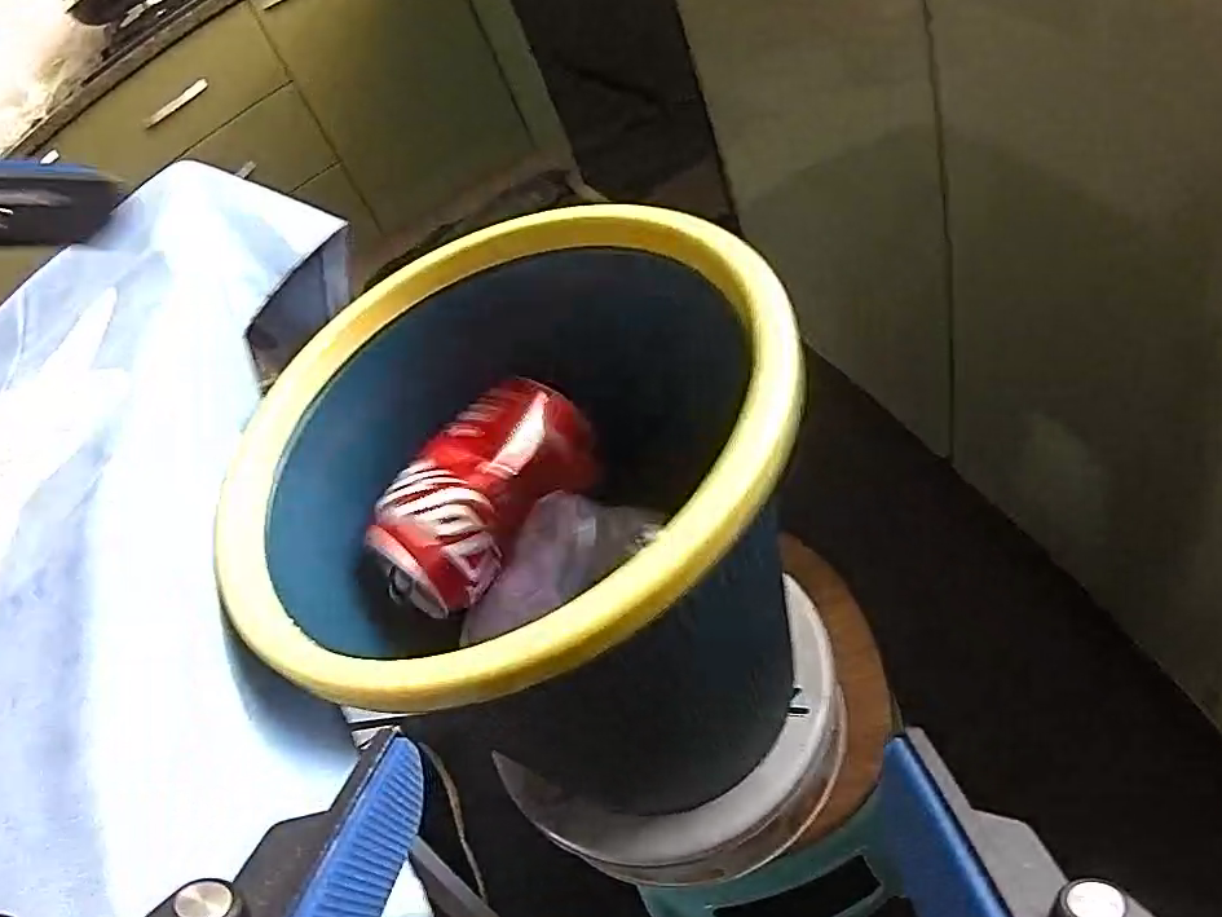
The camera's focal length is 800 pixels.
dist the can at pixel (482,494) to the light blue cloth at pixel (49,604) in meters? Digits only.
0.189
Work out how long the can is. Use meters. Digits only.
0.120
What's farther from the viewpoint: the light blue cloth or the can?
can
